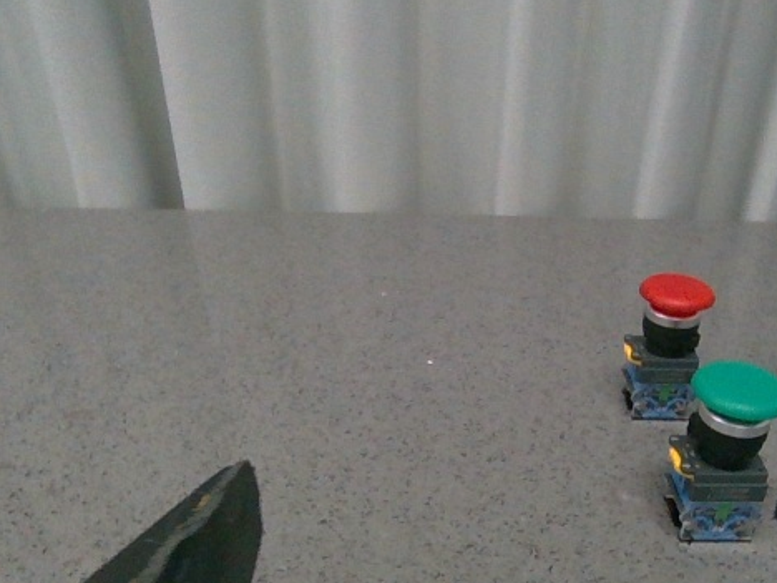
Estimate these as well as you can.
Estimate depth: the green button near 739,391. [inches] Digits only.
10
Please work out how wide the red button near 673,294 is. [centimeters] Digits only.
4
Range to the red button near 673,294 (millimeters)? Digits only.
336
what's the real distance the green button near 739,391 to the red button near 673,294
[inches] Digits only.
3
